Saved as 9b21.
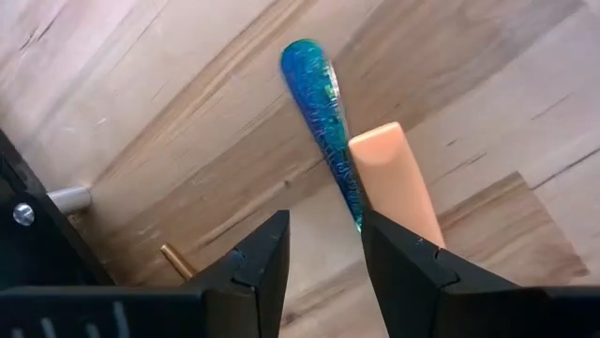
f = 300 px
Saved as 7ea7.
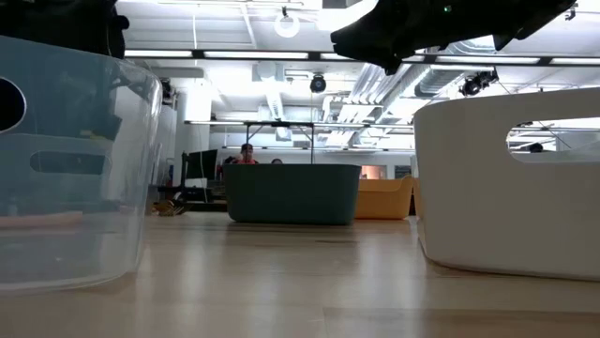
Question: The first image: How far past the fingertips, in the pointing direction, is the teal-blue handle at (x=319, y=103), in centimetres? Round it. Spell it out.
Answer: Two centimetres

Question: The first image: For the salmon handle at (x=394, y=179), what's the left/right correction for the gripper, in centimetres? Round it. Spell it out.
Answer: Two centimetres right

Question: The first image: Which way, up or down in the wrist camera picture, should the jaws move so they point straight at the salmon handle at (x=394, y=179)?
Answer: Up

